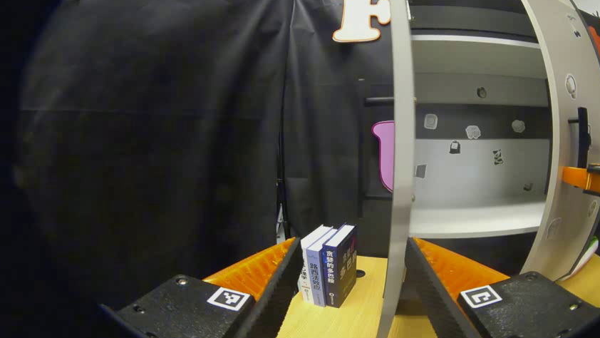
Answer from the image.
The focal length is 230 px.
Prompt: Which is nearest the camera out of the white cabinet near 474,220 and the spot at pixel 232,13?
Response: the white cabinet near 474,220

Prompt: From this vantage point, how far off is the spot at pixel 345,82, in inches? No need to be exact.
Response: around 27 in

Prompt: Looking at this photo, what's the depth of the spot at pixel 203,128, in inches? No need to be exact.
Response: around 23 in

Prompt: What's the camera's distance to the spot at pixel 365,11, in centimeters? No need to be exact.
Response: around 58 cm

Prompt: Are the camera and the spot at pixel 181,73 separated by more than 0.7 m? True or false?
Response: false

